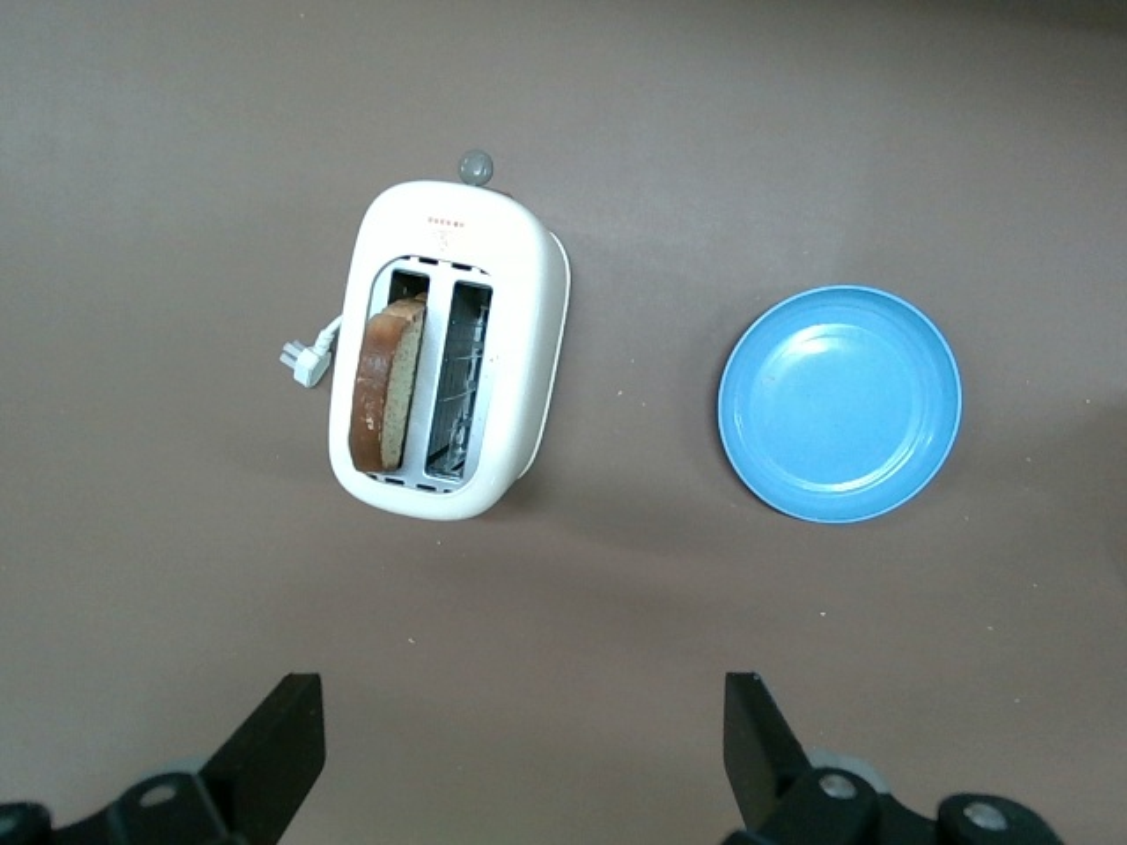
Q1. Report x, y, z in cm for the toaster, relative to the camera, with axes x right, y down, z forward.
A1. [-6.6, -11.7, 43.0]

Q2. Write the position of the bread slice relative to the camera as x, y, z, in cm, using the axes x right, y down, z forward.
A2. [-10.1, -5.5, 39.2]

